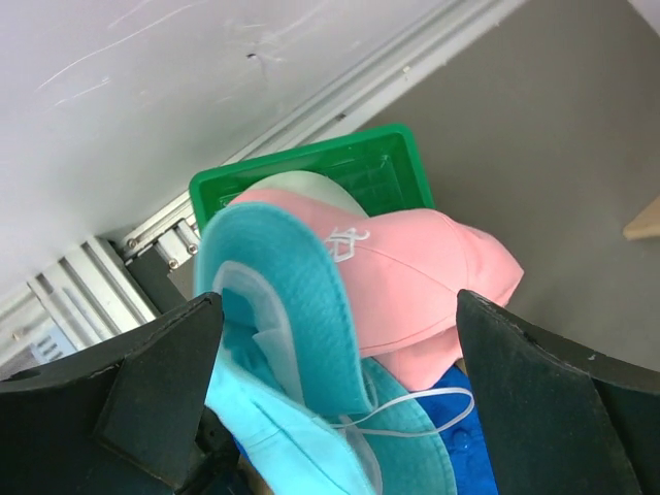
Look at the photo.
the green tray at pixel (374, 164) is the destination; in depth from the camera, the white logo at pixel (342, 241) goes farther
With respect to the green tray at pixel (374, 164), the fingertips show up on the left side of the frame.
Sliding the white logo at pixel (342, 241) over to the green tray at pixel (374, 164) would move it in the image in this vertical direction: up.
